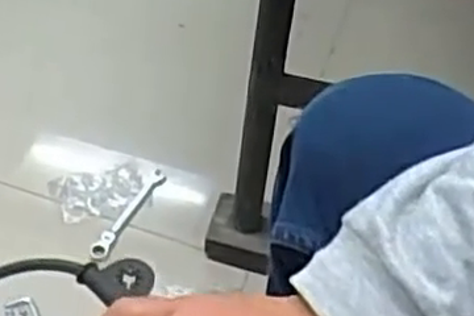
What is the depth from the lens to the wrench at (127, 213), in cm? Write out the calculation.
Opposite edges: (160, 171), (92, 262)
True span across the view ≈ 13.7 cm
Span in the image = sqrt((160 - 92)^2 + (262 - 171)^2) = 114 px
Focal length ≈ 850 px
Depth = focal length * true span / span in the image = 850 * 13.7 / 114 = 102.1 cm
